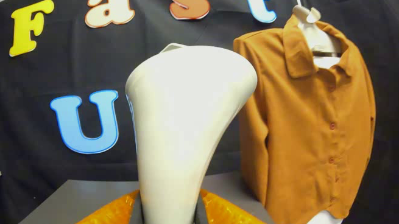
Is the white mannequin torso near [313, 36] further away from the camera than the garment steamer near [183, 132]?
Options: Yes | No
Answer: Yes
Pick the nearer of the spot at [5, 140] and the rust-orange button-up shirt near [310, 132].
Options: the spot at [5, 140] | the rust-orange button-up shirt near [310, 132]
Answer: the rust-orange button-up shirt near [310, 132]
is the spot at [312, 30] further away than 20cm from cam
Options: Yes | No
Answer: Yes
